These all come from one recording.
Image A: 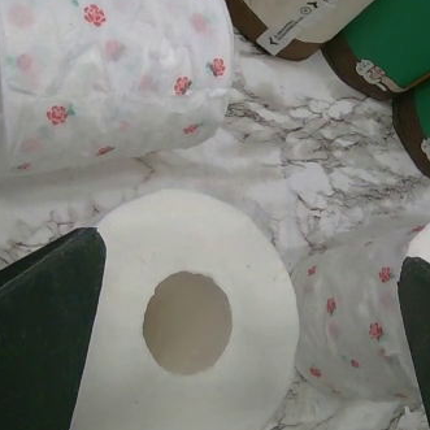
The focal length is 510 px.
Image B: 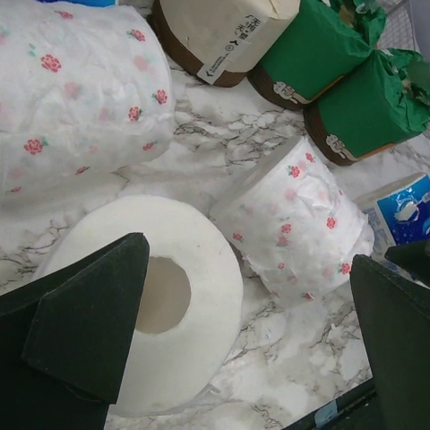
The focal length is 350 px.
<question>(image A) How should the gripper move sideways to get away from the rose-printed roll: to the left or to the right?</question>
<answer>Right</answer>
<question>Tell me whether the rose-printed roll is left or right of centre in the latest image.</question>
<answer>Right</answer>
